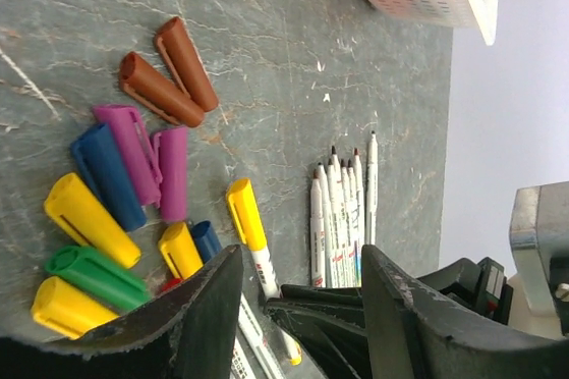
Operator: How long is the yellow pen cap seen at 72,207 physically? Don't use digits.
Robot: Thirty-seven millimetres.
Operator: What is the direct line distance between the yellow pen cap seen at 72,207 and the blue cap seen at 95,153? Don't use digits.
Robot: Twenty-one millimetres.
